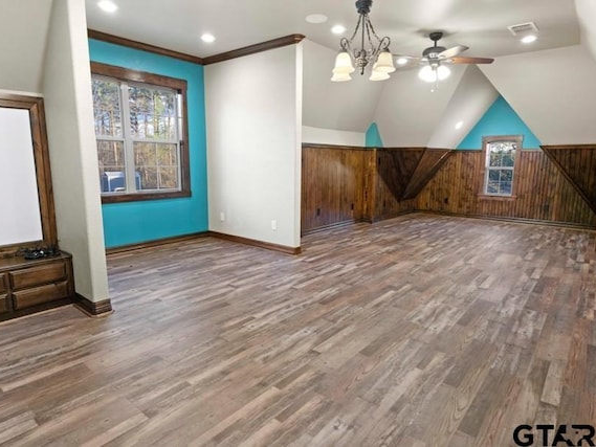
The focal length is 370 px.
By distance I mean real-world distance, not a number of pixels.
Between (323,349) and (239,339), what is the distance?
24.3 inches

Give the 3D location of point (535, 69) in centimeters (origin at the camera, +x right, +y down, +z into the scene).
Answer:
(356, -231, 554)

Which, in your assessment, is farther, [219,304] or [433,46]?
[433,46]

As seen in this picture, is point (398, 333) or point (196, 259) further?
point (196, 259)

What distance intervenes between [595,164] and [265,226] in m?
6.05

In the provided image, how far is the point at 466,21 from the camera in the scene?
4.12 metres

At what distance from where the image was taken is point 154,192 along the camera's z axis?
5.33 metres

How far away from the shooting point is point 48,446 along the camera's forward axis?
168cm

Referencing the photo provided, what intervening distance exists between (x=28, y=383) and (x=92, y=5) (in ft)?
11.4

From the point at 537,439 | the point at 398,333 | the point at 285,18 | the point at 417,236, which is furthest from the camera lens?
the point at 417,236

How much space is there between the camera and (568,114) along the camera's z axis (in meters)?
6.06

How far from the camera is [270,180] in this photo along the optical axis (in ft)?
17.0

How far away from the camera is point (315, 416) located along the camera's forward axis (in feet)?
6.24

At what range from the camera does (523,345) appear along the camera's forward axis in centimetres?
265

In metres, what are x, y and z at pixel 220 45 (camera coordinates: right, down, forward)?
(-1.05, -2.41, 4.98)

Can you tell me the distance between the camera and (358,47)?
5125 mm

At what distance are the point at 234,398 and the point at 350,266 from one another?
279cm

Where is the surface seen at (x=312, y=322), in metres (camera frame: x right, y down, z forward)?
(0.12, 0.81, 2.98)

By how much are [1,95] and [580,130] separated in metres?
7.97

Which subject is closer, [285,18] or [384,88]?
[285,18]

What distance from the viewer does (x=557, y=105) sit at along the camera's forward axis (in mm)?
5954

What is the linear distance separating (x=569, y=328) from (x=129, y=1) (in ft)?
15.9

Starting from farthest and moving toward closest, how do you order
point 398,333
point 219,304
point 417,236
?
1. point 417,236
2. point 219,304
3. point 398,333
